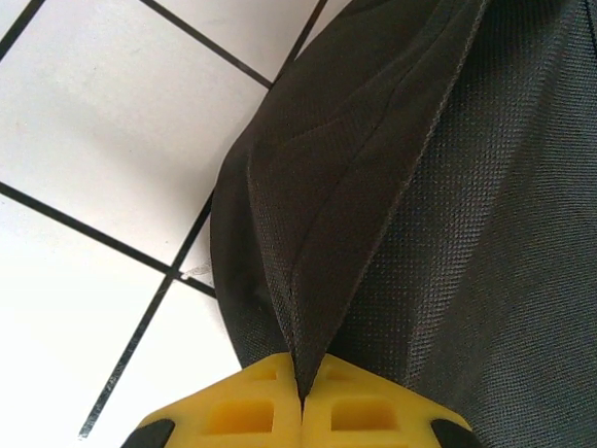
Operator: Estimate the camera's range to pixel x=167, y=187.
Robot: ~7.0 in
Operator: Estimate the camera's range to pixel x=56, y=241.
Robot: ~6.4 in
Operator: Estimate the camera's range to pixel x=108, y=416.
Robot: ~6.5 in
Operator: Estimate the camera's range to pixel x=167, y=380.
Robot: ~6.9 in
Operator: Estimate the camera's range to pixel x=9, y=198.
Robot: ~6.1 in
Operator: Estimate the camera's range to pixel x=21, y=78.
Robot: ~6.3 in
